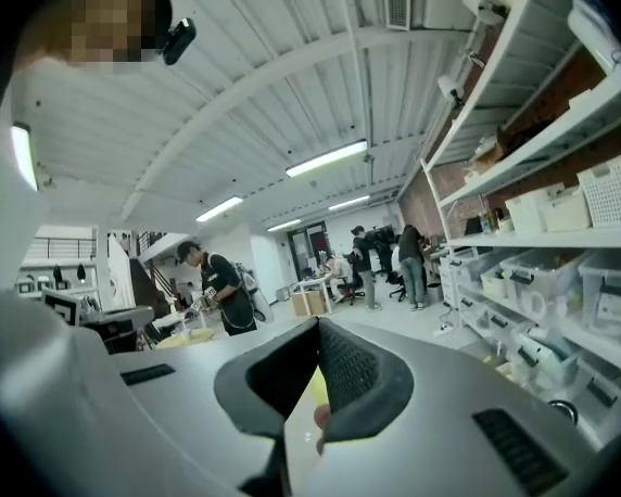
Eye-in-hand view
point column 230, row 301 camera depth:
1.40 metres
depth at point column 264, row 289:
5.02 metres
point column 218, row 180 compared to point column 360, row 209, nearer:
Point column 218, row 180
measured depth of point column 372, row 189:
4.41 metres
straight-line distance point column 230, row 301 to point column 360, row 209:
4.70 metres
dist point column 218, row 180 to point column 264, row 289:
3.47 metres
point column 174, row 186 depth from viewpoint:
2.23 metres
